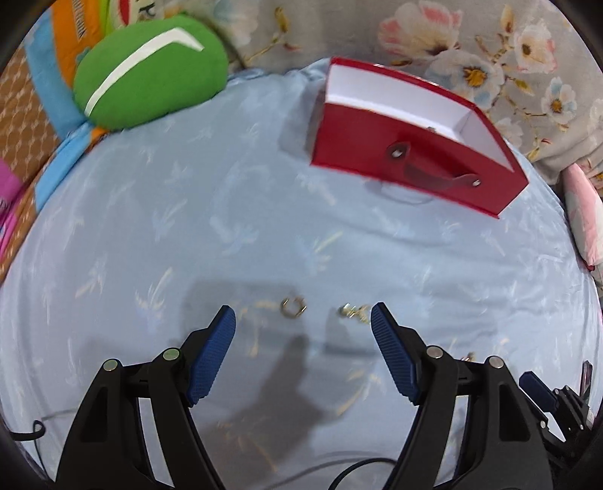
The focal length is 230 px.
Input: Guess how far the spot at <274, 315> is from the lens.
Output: about 17.3 cm
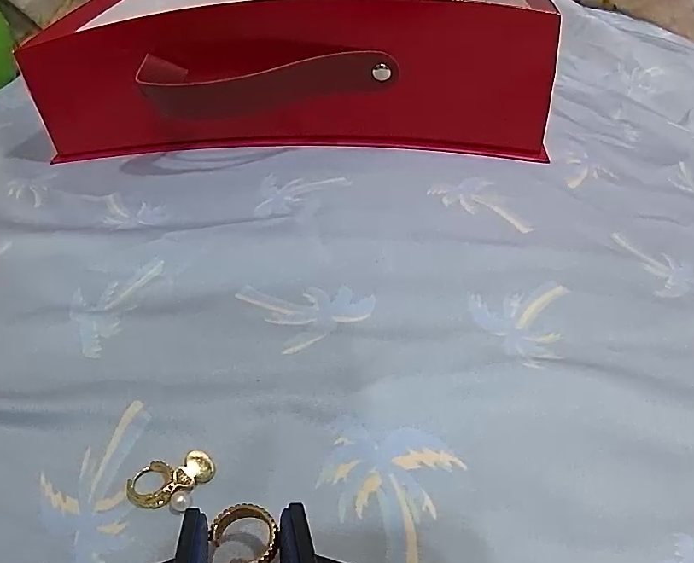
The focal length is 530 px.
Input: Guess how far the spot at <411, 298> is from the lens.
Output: about 19.9 cm
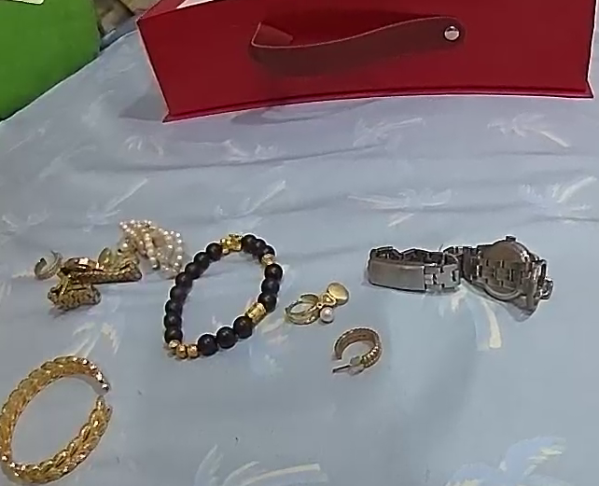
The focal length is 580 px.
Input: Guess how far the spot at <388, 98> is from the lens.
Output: about 40.4 cm
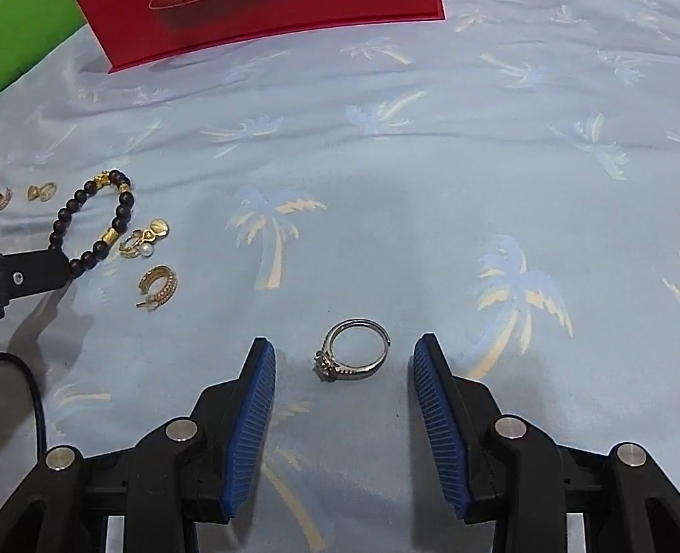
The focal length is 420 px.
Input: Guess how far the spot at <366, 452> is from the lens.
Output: about 11.3 cm
